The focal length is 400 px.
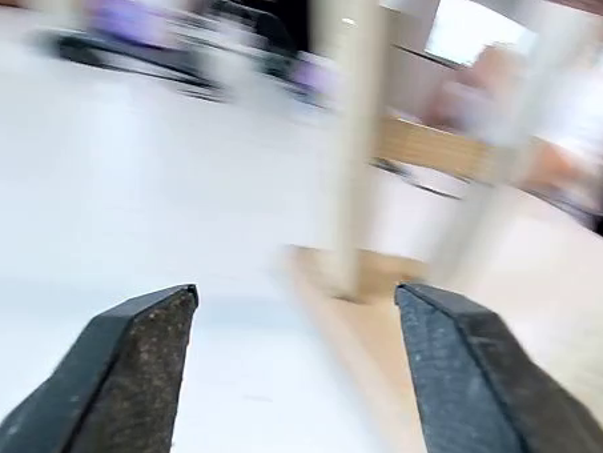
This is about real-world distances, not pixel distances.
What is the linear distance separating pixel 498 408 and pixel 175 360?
6.2cm

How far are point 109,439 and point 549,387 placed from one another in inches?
2.56

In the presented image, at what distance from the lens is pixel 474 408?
0.200ft

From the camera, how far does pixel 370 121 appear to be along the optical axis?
247mm

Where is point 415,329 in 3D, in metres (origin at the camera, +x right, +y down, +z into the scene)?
(0.025, 0.023, 0.087)

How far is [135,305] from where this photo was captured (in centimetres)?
7.6

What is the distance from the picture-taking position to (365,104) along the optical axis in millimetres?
241

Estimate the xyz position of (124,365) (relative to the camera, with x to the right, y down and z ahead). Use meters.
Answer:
(-0.028, 0.022, 0.062)

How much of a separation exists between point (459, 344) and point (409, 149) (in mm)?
218

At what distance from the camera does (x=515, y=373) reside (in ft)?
0.197

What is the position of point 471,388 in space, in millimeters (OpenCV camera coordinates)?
(27, 25, 62)

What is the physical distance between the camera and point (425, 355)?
8.1 centimetres

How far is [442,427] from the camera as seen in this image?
0.235 ft

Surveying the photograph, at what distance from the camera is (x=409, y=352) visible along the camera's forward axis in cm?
9.3

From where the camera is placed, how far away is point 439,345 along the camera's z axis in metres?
0.074
